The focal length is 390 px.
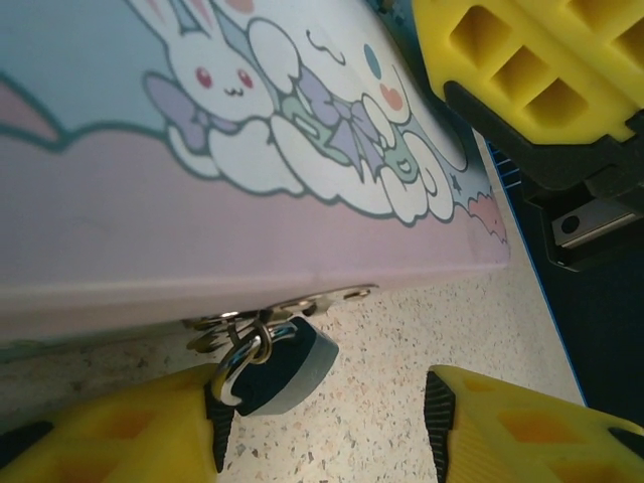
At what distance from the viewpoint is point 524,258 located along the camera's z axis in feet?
1.601

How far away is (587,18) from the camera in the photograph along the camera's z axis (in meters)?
0.070

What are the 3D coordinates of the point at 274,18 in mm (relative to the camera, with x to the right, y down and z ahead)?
(-7, -31, 55)

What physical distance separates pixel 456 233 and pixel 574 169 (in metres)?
0.034

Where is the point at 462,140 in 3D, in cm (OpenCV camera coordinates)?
(3.9, -2.8, 10.9)

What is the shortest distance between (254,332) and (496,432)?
0.045 metres

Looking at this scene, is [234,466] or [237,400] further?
[234,466]

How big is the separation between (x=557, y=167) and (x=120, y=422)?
10.7cm

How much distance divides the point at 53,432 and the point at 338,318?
0.117 meters

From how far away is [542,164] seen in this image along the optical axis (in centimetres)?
9.3

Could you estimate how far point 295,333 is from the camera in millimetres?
92

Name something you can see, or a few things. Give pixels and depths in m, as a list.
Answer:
- padlock (292,364): 0.090 m

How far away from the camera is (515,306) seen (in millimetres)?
385

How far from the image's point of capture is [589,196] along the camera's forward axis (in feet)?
0.397

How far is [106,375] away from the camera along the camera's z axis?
92 millimetres

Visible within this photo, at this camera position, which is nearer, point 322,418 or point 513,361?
point 322,418

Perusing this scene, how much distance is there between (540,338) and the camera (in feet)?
1.393

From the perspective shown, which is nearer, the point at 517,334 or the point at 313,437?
the point at 313,437
